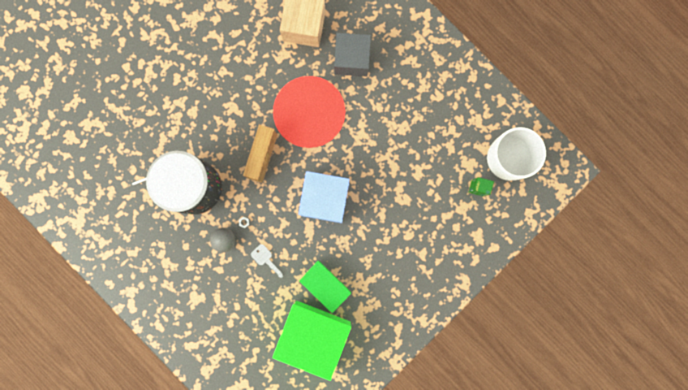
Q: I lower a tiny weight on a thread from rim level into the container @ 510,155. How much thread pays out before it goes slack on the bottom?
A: 5.3 centimetres
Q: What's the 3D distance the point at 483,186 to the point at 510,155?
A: 7.8 centimetres
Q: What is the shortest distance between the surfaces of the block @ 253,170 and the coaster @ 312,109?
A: 0.4 centimetres
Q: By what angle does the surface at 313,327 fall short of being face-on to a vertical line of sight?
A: 0 deg
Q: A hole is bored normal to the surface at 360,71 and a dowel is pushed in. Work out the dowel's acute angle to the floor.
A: 2 deg
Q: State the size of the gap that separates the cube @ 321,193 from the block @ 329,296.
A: 5.5 centimetres
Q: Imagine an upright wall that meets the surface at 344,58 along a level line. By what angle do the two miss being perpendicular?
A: 0 deg
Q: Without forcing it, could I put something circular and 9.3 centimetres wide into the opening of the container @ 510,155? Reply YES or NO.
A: NO
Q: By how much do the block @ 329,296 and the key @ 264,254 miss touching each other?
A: 2.4 centimetres
